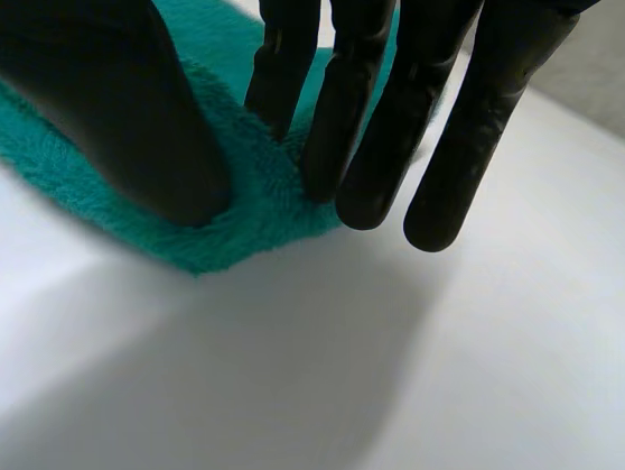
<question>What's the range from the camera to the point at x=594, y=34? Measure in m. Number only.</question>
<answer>0.537</answer>
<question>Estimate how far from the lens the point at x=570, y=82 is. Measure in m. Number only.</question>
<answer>0.567</answer>
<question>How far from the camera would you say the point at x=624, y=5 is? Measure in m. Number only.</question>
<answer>0.513</answer>
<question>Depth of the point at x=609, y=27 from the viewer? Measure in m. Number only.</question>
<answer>0.527</answer>
